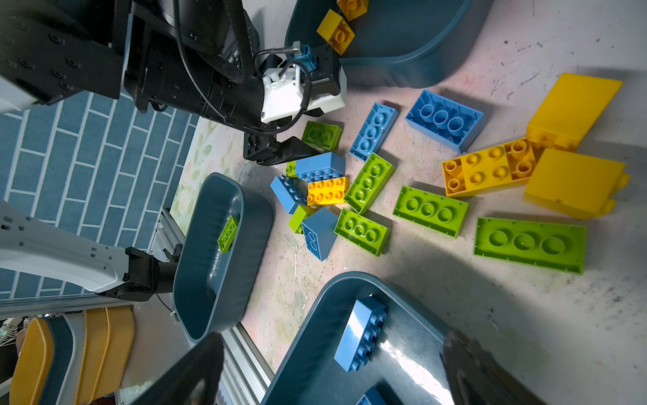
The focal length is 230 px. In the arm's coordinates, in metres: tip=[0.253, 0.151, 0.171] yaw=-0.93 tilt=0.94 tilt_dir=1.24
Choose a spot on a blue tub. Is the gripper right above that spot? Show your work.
Blue tub: at (315, 358)
Spot straight below the gripper: (404, 313)
Gap right in the image ≈ -0.122 m
Gap up in the image ≈ -0.059 m
Image right, in the arm's axes = (cos(yaw), sin(yaw)) = (cos(-0.93), sin(-0.93)) = (0.598, -0.802)
Image up, in the arm's axes = (-sin(yaw), cos(yaw)) = (0.802, 0.598)
Move = gap right × image right + gap up × image up = -0.122 × (0.598, -0.802) + (-0.059) × (0.802, 0.598) = (-0.120, 0.063) m
Target = tip + move = (0.253, 0.151) + (-0.120, 0.063) = (0.133, 0.214) m
Length of the move = √((-0.120)² + 0.063²) = 0.136 m
Lined up (within 0.02 m)? 0.136 ≥ 0.02, so no
